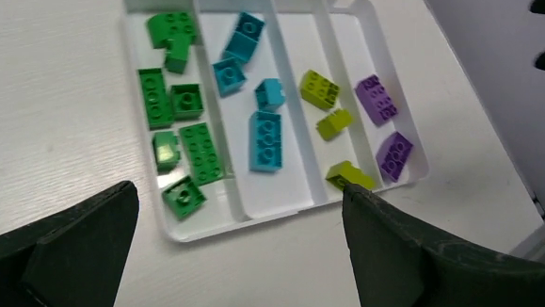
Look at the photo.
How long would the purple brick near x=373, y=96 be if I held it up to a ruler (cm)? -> 6.1 cm
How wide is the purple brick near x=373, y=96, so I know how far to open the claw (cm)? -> 3.7 cm
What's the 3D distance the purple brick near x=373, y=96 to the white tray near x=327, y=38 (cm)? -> 10.0 cm
